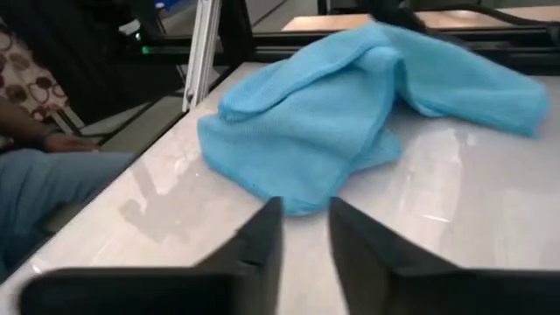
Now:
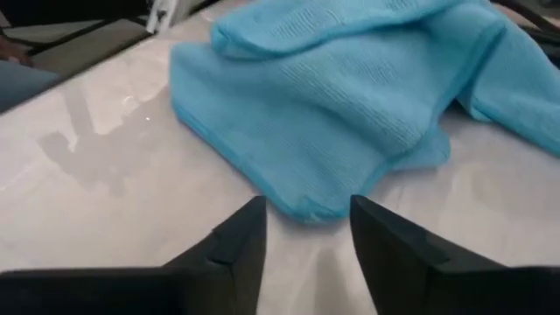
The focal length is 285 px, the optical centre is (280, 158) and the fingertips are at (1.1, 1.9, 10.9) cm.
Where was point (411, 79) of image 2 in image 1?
[354, 103]
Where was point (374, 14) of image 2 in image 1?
[318, 70]
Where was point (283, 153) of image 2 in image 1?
[278, 174]
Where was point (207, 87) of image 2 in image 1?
[223, 141]
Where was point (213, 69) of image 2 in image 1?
[225, 129]
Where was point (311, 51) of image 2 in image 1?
[279, 104]
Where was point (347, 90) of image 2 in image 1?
[308, 123]
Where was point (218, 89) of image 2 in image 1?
[230, 142]
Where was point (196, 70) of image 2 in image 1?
[214, 132]
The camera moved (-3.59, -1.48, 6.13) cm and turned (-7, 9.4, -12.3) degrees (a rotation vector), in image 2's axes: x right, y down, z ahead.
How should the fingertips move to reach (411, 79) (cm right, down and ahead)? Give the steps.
In image 1: (354, 103)
Lens distortion: small
With the camera's turn undone = (354, 103) rotated by (7, -9.4, 12.3) degrees = (321, 81)
Parallax in x = 321 - 411 = -90 px
Pixels from centre = 321 - 280 = 41 px
Depth = (focal length · move right - pixels from centre · move ahead) / parallax = (285 · (-3.59) - 41 · 6.13) / (-90) = (-1023.15 - 251.33) / (-90) = -1274.48 / (-90) = 14.2 cm
Right of the camera ≈ 6.6 cm
Down from the camera ≈ -4.0 cm
From the fingertips = (right, down, depth) - fingertips = (6.6, -4.0, 14.2) - (1.1, 1.9, 10.9) = (5.5, -5.9, 3.3) cm
Between the fingers? no
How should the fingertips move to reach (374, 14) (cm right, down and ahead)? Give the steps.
In image 1: (318, 70)
Lens distortion: small
With the camera's turn undone = (318, 70) rotated by (7, -9.4, 12.3) degrees = (294, 38)
Parallax in x = 294 - 374 = -80 px
Pixels from centre = 294 - 280 = 14 px
Depth = (focal length · move right - pixels from centre · move ahead) / parallax = (285 · (-3.59) - 14 · 6.13) / (-80) = (-1023.15 - 85.82) / (-80) = -1108.97 / (-80) = 13.9 cm
Right of the camera = (x - centre x) · depth / focal length = (374 - 280) · 13.9 / 285 = 4.6 cm
Down from the camera = (y - centre y) · depth / focal length = (14 - 158) · 13.9 / 285 = -7.0 cm
From the fingertips = (right, down, depth) - fingertips = (4.6, -7.0, 13.9) - (1.1, 1.9, 10.9) = (3.5, -8.9, 3.0) cm
Between the fingers? no
